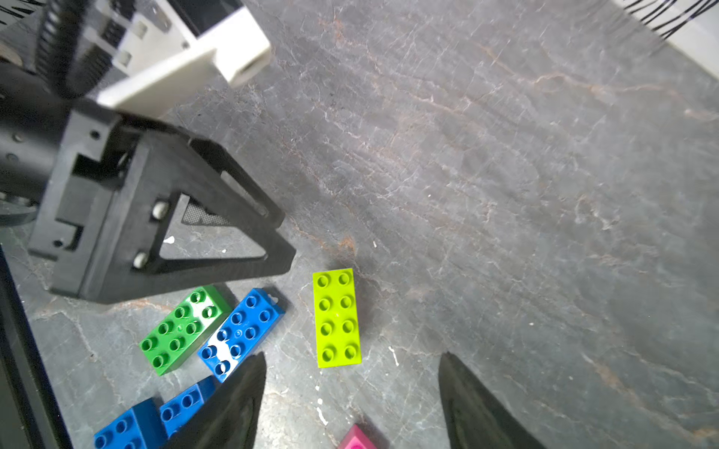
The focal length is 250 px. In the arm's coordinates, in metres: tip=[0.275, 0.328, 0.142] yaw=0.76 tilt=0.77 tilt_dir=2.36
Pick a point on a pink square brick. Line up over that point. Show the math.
Pink square brick: at (355, 434)
Going straight down, the gripper lands at: (358, 339)
Offset right in the picture: about -0.002 m
Offset up in the picture: about -0.064 m
Picture right, in the arm's axes = (cos(yaw), sin(yaw)) = (cos(0.76), sin(0.76)) = (0.725, 0.689)
Picture up, in the arm's axes = (-sin(yaw), cos(yaw)) = (-0.689, 0.725)
Move = offset right * picture right + offset up * picture up = -0.002 * (0.725, 0.689) + (-0.064) * (-0.689, 0.725) = (0.043, -0.048) m
Target = tip + move = (0.275, 0.328) + (0.043, -0.048) = (0.318, 0.280) m
Length of the move = sqrt(0.043^2 + (-0.048)^2) = 0.064 m
Already lined up (within 0.02 m)? 0.064 >= 0.02, so no
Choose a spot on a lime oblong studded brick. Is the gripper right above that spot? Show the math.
Lime oblong studded brick: at (335, 300)
Going straight down, the gripper lands at: (358, 339)
Offset right in the picture: about -0.018 m
Offset up in the picture: about 0.025 m
Picture right, in the arm's axes = (cos(yaw), sin(yaw)) = (cos(0.76), sin(0.76)) = (0.725, 0.689)
Picture up, in the arm's axes = (-sin(yaw), cos(yaw)) = (-0.689, 0.725)
Move = offset right * picture right + offset up * picture up = -0.018 * (0.725, 0.689) + 0.025 * (-0.689, 0.725) = (-0.030, 0.006) m
Target = tip + move = (0.275, 0.328) + (-0.030, 0.006) = (0.245, 0.334) m
Length of the move = sqrt((-0.030)^2 + 0.006^2) = 0.031 m
Lined up (within 0.02 m)? 0.031 >= 0.02, so no
